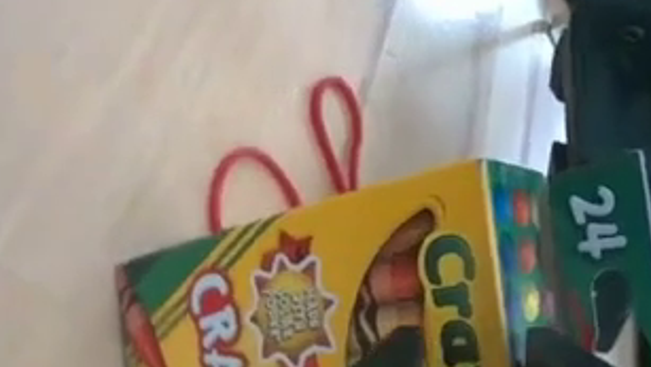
Q: Who is nearer to the camera, the point at (196, 365) or the point at (374, 319)? Answer in a sentence.
A: The point at (374, 319) is closer to the camera.
Q: What's the range from the camera to the point at (47, 98)? Tell me briefly.
A: 16.2 cm.
Q: am i right that the point at (109, 102) is further from camera than the point at (219, 115)
Reply YES or NO.
A: NO
Q: please estimate depth for the point at (590, 126)
Tell me briefly.
A: Somewhere near 17.0 cm.
Q: please estimate depth for the point at (138, 272)
Answer in a sentence.
A: Its depth is about 15.7 cm.
